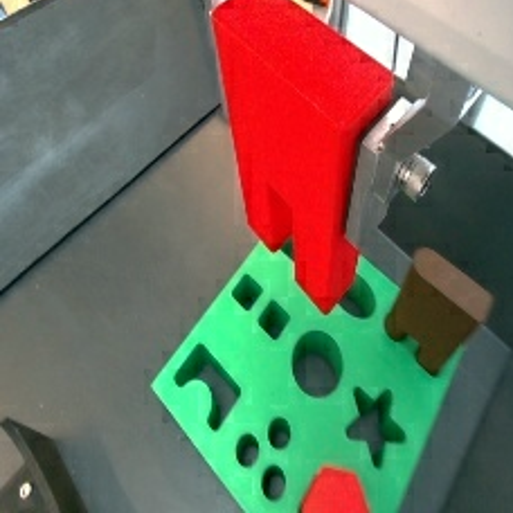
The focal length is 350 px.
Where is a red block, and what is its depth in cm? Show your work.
Pixel: (334, 489)
Edges: (309, 490), (361, 490)
Apparent span = 361 − 309 = 52 px
Actual span ≈ 3.9 cm
Distance = focal length × actual span / apparent span = 350 × 3.9 / 52 = 26.2 cm
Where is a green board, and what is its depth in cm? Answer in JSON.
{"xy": [268, 426], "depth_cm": 33.5}
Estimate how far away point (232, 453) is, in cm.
32.2
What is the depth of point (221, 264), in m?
0.464
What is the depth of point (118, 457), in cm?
36.6
